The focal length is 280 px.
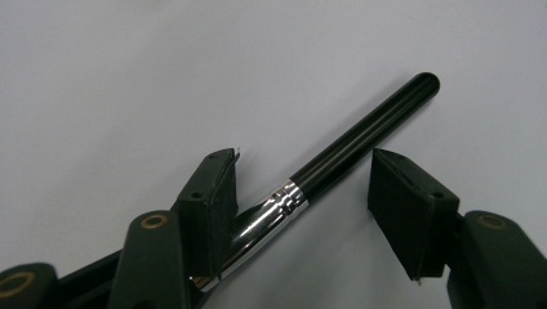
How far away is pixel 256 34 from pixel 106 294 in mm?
114

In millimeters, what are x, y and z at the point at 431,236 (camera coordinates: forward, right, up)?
(64, 36, -19)

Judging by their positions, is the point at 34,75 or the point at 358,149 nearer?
the point at 358,149

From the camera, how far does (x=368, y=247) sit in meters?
0.101

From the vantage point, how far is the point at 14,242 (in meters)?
0.103

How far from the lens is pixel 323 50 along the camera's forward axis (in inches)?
4.96

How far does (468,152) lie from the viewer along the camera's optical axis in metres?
0.111

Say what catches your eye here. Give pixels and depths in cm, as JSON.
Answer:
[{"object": "brush", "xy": [336, 161], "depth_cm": 10.0}]

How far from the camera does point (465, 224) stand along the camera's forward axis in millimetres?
61

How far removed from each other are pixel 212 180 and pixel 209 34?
0.086 meters

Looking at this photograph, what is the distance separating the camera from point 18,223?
10.5 cm

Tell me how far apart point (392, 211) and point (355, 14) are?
0.099 metres

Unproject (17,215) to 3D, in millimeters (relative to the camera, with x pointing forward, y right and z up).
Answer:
(106, -98, -23)

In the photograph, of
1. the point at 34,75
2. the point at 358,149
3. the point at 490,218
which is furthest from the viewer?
the point at 34,75

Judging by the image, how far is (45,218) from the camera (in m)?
0.105

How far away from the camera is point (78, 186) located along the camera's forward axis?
0.358ft

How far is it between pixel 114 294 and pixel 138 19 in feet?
0.424

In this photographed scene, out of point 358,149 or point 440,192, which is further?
point 358,149
